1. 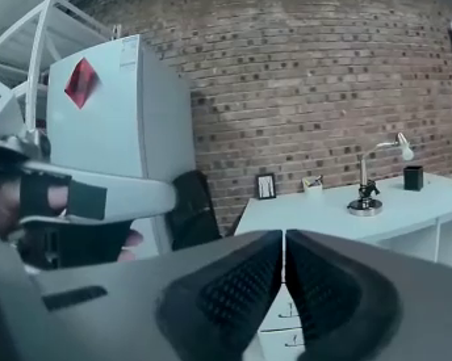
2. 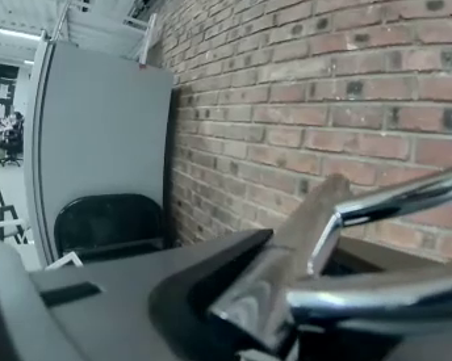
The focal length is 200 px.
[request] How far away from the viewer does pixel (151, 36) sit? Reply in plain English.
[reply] 1.130 m, roughly.
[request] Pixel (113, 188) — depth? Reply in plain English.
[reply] Estimated at 0.801 m.
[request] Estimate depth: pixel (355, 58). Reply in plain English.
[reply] 0.304 m from the camera.
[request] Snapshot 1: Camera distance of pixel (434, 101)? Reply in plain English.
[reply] Roughly 0.840 m from the viewpoint.
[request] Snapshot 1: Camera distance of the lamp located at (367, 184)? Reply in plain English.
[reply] Depth: 0.696 m.
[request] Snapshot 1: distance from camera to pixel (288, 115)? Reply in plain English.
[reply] Maybe 1.107 m.
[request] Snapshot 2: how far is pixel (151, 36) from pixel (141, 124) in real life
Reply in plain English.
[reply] Around 0.803 m, point to point.
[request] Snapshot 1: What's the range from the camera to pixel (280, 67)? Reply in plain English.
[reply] Pixel (280, 67) sits about 1.051 m away.
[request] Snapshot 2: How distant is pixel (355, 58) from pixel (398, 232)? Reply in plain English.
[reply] 0.381 m or so.
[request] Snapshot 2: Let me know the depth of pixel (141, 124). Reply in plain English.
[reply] It's about 0.805 m away.
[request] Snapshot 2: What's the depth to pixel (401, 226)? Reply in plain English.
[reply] It's 0.291 m away.
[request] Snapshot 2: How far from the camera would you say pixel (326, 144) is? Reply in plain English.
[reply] I'd say 0.394 m.
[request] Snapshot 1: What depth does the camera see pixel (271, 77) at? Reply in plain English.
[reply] Approximately 1.079 m.
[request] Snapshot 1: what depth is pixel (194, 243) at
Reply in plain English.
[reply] Approximately 0.966 m.
